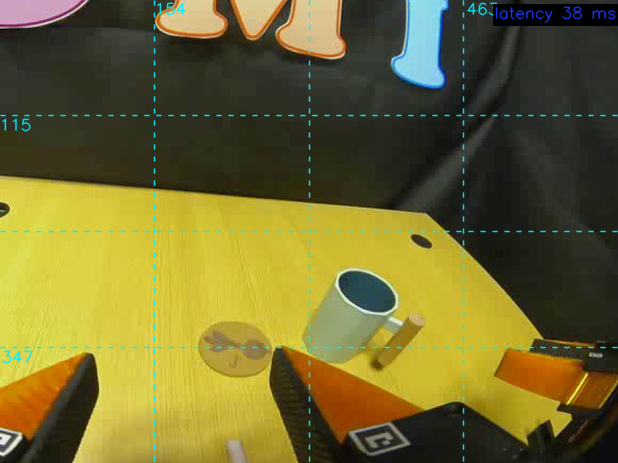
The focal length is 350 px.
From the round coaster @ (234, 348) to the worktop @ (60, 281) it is 8.7 inches.
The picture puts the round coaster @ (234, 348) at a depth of 13.0 inches.
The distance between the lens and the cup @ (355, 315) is 12.3 inches.
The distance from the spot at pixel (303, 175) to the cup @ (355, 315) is 17.0 inches.
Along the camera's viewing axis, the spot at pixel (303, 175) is 26.9 inches out.
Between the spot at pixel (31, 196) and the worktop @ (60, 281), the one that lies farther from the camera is the spot at pixel (31, 196).
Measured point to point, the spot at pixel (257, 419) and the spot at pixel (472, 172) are 31.0 inches apart.
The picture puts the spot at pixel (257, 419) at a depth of 10.6 inches.
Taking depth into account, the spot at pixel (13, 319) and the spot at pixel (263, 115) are 21.0 inches apart.
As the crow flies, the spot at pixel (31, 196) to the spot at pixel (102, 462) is 19.2 inches.
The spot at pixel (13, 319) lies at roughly 9.4 inches from the camera.
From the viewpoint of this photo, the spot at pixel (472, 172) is 31.4 inches away.
